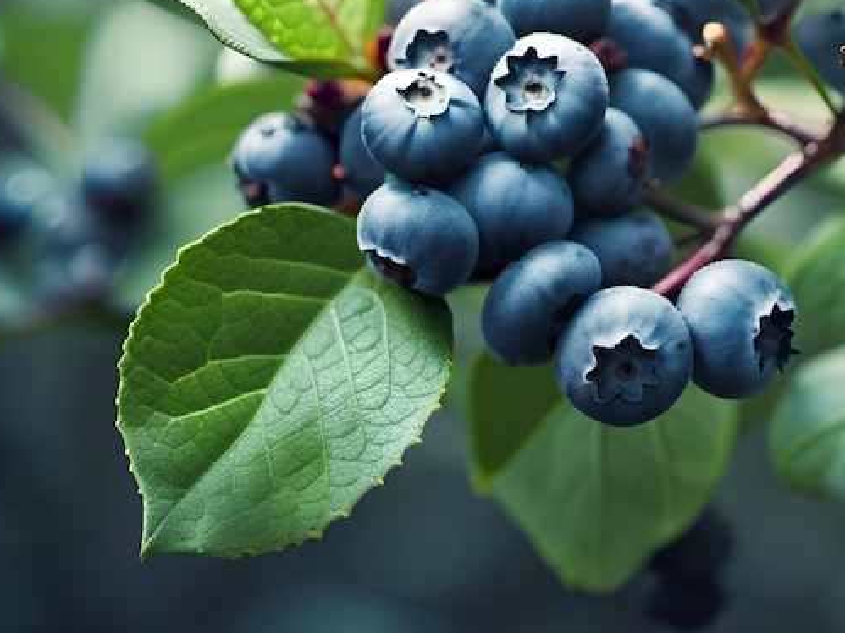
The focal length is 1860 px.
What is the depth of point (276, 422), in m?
0.209
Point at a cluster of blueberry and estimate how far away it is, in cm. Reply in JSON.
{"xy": [547, 141], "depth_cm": 20.6}
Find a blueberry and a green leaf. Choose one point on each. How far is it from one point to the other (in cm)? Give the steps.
Blueberry: at (624, 356), depth ≈ 20.1 cm
Green leaf: at (271, 383), depth ≈ 21.2 cm
Gap across the image ≈ 4.0 cm
Depth gap = 21.2 - 20.1 = 1.1 cm
Straight-line distance = √(gap across the image² + depth gap²) = √(4.0² + 1.1²) = 4.1 cm
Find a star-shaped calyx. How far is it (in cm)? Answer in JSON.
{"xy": [624, 369], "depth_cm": 20.1}
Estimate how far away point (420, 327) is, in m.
0.214
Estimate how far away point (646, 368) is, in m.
0.201
